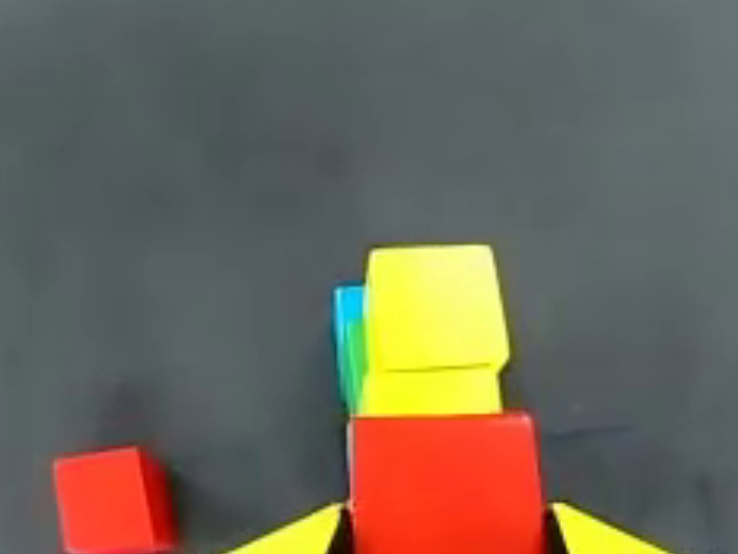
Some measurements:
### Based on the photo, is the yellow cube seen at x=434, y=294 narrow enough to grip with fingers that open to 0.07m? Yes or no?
yes

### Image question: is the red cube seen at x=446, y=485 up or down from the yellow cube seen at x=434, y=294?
down

